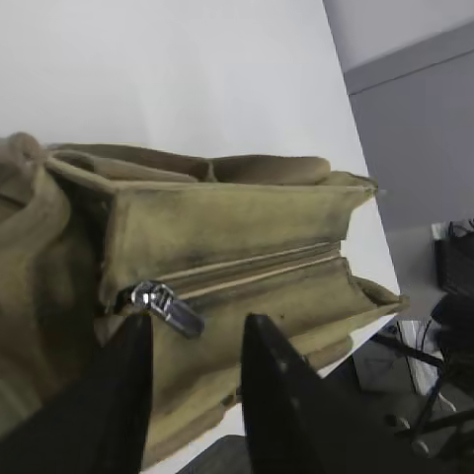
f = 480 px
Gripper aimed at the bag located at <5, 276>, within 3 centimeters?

No.

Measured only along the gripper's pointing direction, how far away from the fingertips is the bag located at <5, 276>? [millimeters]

The bag located at <5, 276> is 33 millimeters ahead.

